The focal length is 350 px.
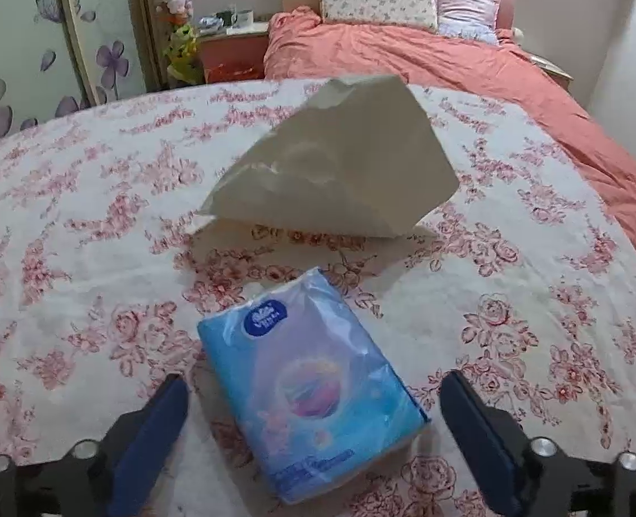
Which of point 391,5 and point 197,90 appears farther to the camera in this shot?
point 391,5

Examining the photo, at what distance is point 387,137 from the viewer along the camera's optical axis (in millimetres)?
150

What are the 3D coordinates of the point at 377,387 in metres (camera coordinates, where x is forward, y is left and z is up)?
(0.103, -0.019, -0.041)

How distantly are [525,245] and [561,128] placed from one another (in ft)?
3.768

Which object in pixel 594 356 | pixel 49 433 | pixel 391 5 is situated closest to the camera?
pixel 49 433

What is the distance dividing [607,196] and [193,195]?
974 mm

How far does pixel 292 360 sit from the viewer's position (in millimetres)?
108

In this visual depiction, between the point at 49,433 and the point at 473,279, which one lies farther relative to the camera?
the point at 473,279

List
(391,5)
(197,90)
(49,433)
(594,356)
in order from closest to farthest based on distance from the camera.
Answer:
1. (49,433)
2. (594,356)
3. (197,90)
4. (391,5)

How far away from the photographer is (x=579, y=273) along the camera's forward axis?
0.166 meters

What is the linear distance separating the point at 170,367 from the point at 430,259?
0.430 feet

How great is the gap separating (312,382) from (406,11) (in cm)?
209.7

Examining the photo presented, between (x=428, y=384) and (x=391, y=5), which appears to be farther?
(x=391, y=5)

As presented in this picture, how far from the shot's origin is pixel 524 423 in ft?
0.370

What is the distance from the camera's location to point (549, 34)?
68.03 inches

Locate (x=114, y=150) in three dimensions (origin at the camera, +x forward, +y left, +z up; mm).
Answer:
(239, 165, 92)

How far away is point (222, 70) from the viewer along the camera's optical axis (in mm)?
1698

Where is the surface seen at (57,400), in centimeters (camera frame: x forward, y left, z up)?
(11.2, 11.7, -6.0)

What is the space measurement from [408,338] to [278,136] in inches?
4.26

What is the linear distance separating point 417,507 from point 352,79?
0.180 metres

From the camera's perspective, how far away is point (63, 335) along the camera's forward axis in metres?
0.133

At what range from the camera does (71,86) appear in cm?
111.5

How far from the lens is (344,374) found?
105mm
